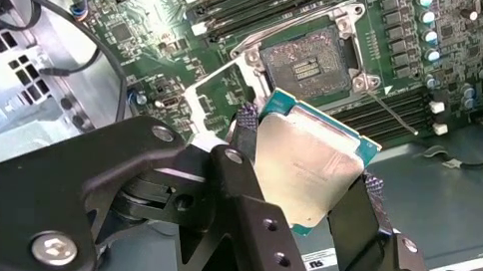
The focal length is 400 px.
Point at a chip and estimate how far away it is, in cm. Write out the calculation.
Pixel: (305, 67)
Endpoints: (269, 77), (343, 57)
Span in pixels = sqrt((343 - 269)^2 + (77 - 57)^2) = 77 px
Real span ≈ 5.8 cm
Depth = focal length * real span / span in pixels = 400 * 5.8 / 77 = 30.1 cm
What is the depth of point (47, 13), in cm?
30.0
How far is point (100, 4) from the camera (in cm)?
28.2
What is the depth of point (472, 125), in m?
0.33
